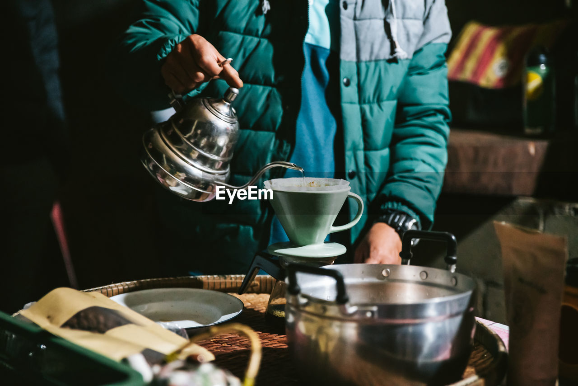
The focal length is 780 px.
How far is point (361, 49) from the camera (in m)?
1.353
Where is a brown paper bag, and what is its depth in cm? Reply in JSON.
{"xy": [106, 326], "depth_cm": 83.7}
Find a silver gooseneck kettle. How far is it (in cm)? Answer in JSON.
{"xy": [197, 148], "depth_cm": 103.9}
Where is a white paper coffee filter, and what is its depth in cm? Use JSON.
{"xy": [307, 185], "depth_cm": 107.2}
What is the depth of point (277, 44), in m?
1.324
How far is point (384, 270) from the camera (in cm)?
94.6
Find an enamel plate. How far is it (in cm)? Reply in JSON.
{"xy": [183, 305], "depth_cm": 109.5}
